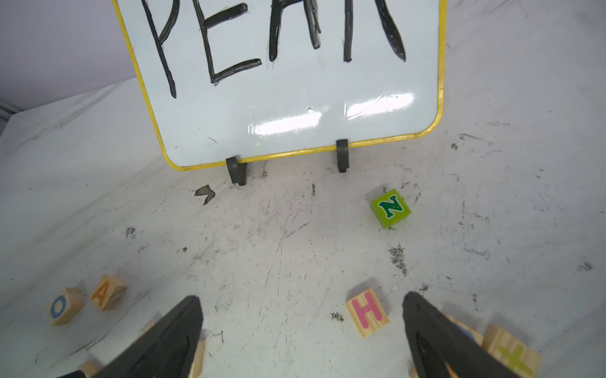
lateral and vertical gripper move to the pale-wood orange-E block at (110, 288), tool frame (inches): left 9.4 / down 5.5
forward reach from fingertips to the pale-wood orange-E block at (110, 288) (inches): 4.7
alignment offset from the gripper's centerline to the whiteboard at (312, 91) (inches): right 0.5 / up 2.7
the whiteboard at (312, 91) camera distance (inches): 9.4
